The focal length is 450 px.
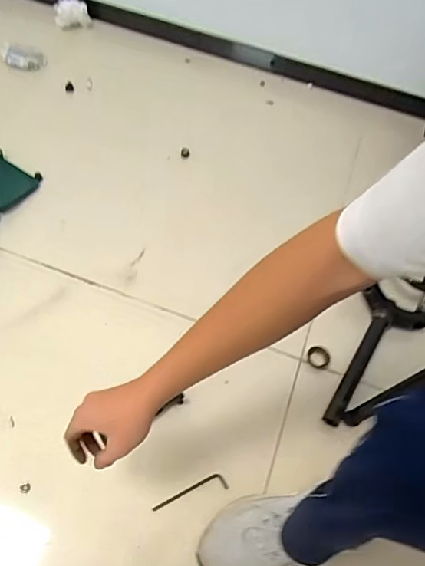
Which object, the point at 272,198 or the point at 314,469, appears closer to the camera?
the point at 314,469

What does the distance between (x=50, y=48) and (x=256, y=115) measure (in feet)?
1.781

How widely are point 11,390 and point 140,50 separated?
3.108 feet

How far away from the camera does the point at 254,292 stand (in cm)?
38.6

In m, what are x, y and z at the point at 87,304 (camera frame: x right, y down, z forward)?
(-0.236, 0.045, 0.822)

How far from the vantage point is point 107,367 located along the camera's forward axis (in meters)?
0.785

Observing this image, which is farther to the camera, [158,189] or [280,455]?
[158,189]

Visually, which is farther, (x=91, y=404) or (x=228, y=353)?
(x=91, y=404)

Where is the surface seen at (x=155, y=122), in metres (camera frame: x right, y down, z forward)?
(-0.137, -0.359, 1.078)

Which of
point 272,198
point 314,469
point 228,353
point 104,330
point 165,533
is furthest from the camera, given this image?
point 272,198

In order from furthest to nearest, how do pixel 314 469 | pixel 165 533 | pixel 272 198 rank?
pixel 272 198
pixel 314 469
pixel 165 533

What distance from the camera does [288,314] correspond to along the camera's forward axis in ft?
1.281

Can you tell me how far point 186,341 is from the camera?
42.8 cm

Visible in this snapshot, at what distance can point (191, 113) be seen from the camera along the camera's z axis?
1.128m

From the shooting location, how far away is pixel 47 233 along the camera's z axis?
2.922 ft

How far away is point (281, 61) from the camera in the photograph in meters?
1.225

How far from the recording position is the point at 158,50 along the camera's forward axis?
4.078 ft

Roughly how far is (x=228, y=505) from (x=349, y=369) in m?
0.330

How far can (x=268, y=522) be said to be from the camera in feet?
1.932

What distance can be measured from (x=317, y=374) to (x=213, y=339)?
1.558 ft

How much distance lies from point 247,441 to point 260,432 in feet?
0.096

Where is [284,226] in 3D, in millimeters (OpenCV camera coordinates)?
(173, -130, 1175)

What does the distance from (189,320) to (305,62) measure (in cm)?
77.5
